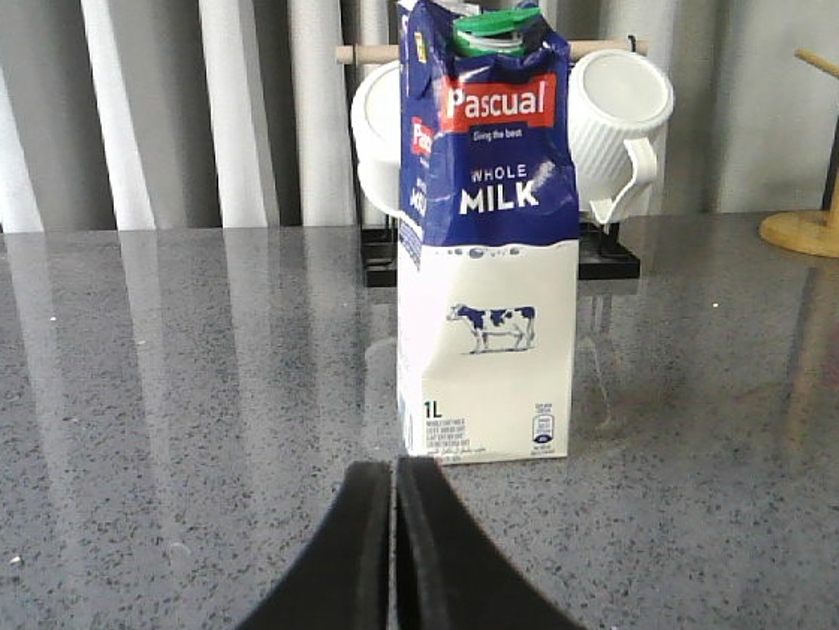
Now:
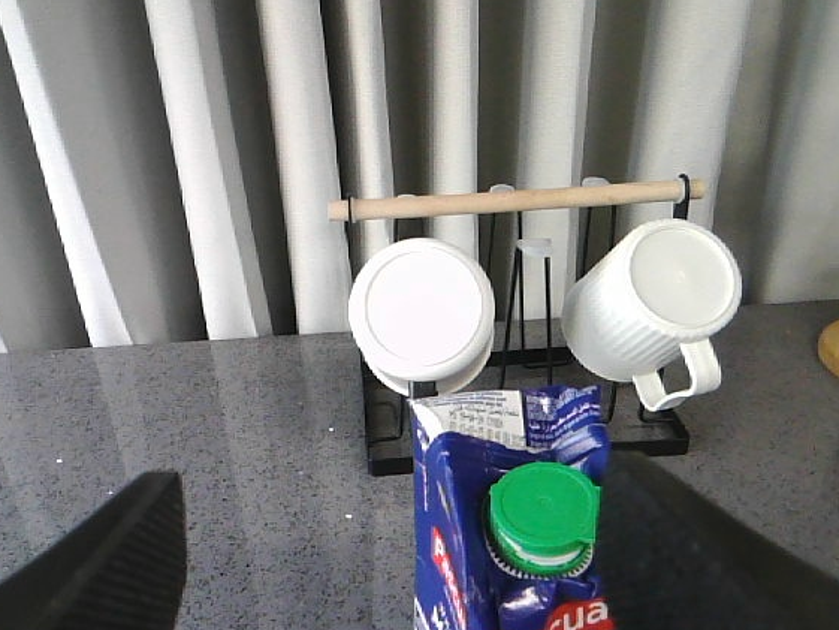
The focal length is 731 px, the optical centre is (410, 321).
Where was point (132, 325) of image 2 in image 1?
[156, 212]
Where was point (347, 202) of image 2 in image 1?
[352, 47]
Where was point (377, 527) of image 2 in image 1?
[370, 309]
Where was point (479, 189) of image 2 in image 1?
hidden
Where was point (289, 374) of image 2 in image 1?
[294, 244]
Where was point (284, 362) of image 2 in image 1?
[291, 238]
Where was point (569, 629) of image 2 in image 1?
[506, 110]
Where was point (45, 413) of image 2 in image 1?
[78, 259]
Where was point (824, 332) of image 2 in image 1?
[765, 220]
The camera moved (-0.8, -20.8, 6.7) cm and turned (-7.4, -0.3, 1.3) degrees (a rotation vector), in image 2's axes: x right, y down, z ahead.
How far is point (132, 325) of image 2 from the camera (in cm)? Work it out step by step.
Same point in image 1: (156, 212)
Lens distortion: small
Without the rotation = (156, 212) rotated by (7.4, 0.3, -1.3) degrees = (150, 119)
Shift in y = 119 - 325 = -206 px
Pixels from centre = 119 - 321 = -202 px
Depth = (focal length * move down - pixels from centre * move ahead) / shift = (731 * (-20.8) - (-202) * 6.7) / (-206) = (-15204.8 - (-1353.4)) / (-206) = -13851.4 / (-206) = 67.2 cm
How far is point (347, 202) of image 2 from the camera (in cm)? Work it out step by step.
Same point in image 1: (352, 47)
Lens distortion: small
Without the rotation = (352, 47) rotated by (7.4, 0.3, -1.3) degrees = (345, -65)
Shift in y = -65 - 202 = -267 px
Pixels from centre = -65 - 321 = -386 px
Depth = (focal length * move down - pixels from centre * move ahead) / shift = (731 * (-20.8) - (-386) * 6.7) / (-267) = (-15204.8 - (-2586.2)) / (-267) = -12618.6 / (-267) = 47.3 cm
